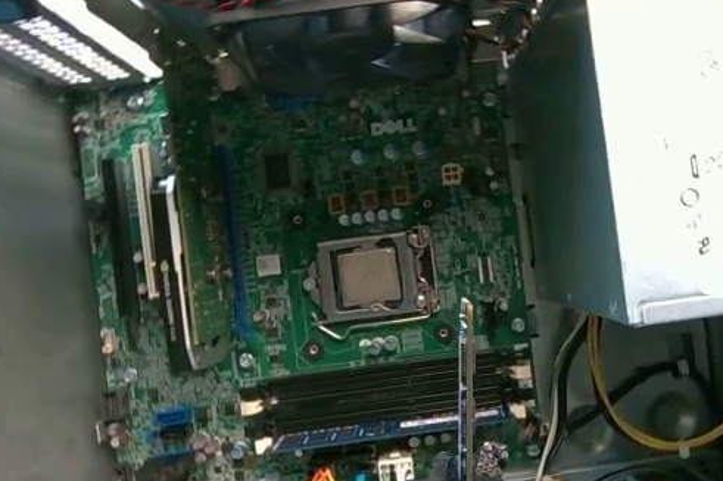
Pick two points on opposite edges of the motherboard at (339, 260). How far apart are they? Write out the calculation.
Actual span ≈ 24.3 cm
Edge pixels: (97, 280), (519, 246)
Span in the image = √((519 − 97)² + (280 − 246)²) = 423 px
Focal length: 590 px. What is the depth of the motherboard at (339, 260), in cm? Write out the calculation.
Distance = focal length × actual span / span in the image = 590 × 24.3 / 423 = 33.9 cm
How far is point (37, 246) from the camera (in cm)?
29.3
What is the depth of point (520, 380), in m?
0.33
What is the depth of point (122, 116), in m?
0.33
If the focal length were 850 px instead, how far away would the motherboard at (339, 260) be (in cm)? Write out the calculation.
Distance = focal length × actual span / span in the image = 850 × 24.3 / 423 = 48.8 cm
